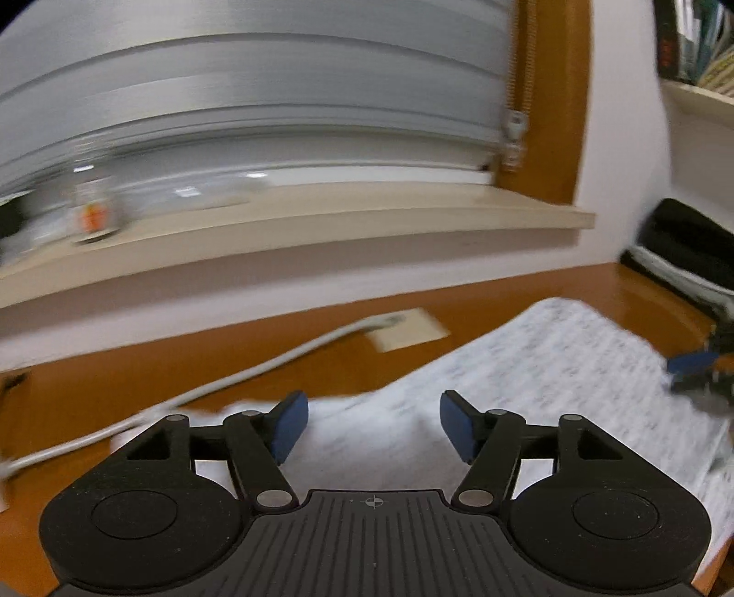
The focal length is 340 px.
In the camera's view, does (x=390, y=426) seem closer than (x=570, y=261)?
Yes

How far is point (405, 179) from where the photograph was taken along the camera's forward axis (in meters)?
0.43

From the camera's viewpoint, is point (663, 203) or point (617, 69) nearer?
point (617, 69)

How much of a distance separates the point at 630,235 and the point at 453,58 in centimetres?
58.3

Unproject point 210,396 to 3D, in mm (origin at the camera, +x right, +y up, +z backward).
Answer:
(-125, -64, -234)

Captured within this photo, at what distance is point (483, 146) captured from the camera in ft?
1.42

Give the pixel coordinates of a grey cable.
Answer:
(239,377)

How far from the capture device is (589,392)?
244 millimetres

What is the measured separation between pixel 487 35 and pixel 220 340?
50.1cm

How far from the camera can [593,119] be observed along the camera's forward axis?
0.40 metres

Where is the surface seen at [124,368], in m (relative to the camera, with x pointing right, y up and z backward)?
(-0.225, -0.051, -0.245)

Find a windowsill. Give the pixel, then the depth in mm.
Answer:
(321, 216), 269 mm

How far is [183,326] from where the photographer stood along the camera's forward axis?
296 millimetres

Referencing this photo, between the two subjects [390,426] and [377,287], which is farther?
[377,287]

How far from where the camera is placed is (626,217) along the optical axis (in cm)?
58.3

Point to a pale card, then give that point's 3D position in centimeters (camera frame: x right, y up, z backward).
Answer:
(406, 329), at (2.9, -1.7, -33.7)

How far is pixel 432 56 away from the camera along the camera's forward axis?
0.33 m

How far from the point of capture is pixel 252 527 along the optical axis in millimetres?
50

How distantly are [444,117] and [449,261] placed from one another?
0.615ft
